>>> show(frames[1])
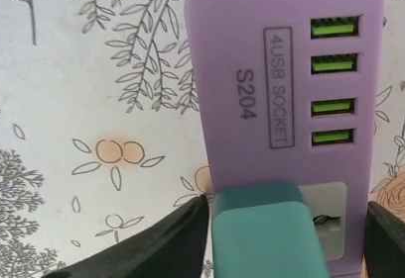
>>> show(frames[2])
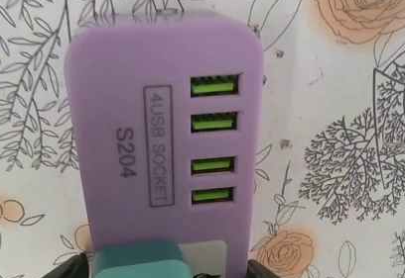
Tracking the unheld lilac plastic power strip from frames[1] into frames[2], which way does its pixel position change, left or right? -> left
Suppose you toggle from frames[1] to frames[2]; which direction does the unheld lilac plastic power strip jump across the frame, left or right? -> left
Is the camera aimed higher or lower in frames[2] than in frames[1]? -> higher
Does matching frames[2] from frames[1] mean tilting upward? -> yes
